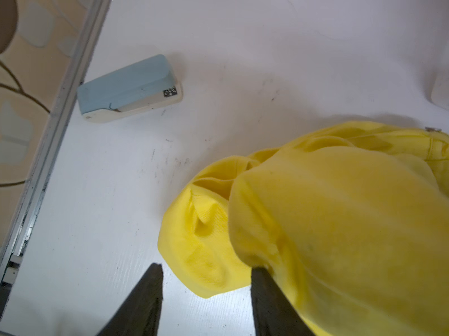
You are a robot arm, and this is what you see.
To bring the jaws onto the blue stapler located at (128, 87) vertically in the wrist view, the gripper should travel 64 mm up.
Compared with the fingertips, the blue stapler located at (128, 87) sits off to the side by 106 mm to the left.
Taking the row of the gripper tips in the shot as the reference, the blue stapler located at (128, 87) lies above it.
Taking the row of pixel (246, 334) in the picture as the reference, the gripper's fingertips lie above it.
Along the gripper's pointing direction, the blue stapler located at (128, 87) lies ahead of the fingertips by 208 mm.
